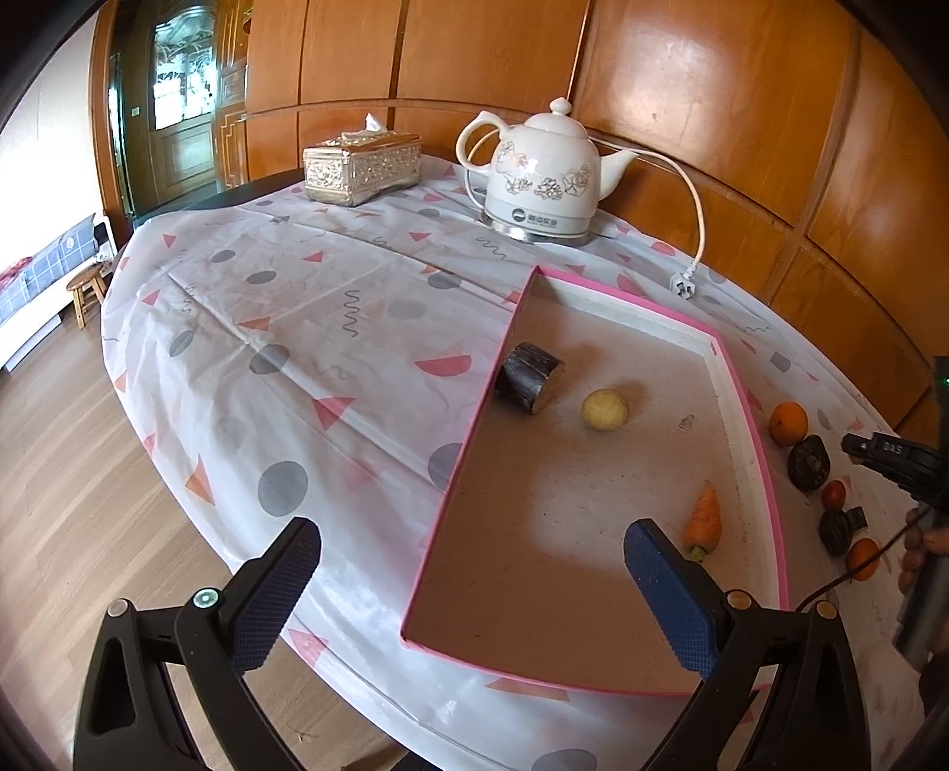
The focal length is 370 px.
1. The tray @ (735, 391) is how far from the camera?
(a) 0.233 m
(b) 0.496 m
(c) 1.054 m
(a)
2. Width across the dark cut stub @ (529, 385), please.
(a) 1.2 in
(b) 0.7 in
(a)
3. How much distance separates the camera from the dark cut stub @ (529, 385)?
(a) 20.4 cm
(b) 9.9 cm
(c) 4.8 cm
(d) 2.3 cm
(a)
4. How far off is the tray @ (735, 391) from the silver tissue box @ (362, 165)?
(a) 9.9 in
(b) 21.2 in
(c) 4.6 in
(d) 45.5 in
(b)
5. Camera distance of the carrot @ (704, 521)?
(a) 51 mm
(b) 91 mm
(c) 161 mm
(c)
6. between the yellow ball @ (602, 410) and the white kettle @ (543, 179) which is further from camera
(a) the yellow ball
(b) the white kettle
(b)
